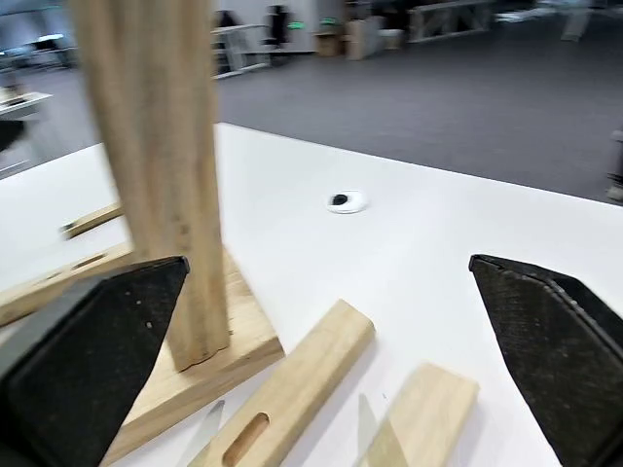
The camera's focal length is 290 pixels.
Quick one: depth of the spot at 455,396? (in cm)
around 18 cm
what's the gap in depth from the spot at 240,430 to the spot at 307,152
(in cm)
around 38 cm
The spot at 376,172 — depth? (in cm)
around 46 cm
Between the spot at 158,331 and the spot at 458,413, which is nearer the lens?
the spot at 158,331
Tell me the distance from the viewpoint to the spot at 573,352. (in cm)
around 6 cm
